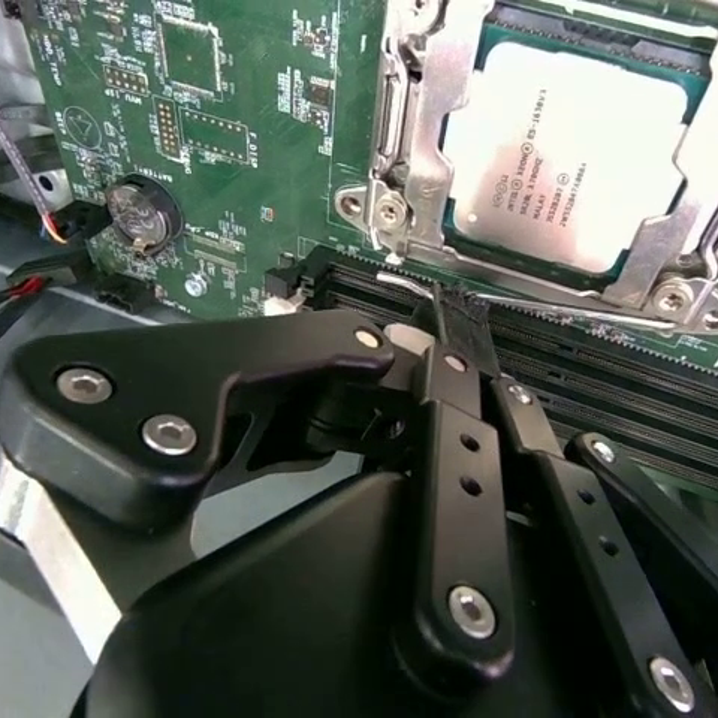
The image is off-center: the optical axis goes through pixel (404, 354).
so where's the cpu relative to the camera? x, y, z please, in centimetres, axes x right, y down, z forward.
(3.4, -4.1, 11.9)
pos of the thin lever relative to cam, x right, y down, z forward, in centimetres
(4.6, -1.2, 14.9)
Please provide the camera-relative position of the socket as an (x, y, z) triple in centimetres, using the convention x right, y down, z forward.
(3.0, -2.3, 14.4)
